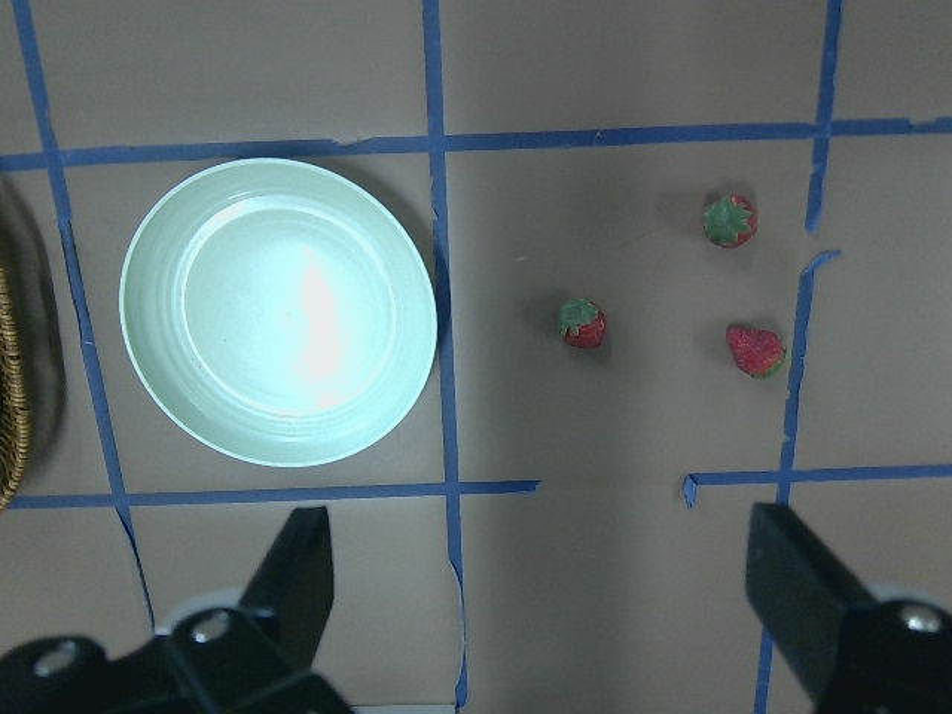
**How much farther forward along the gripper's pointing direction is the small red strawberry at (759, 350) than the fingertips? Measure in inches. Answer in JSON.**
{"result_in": 11.6}

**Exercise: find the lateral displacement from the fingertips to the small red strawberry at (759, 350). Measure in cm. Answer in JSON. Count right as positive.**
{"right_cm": 15.6}

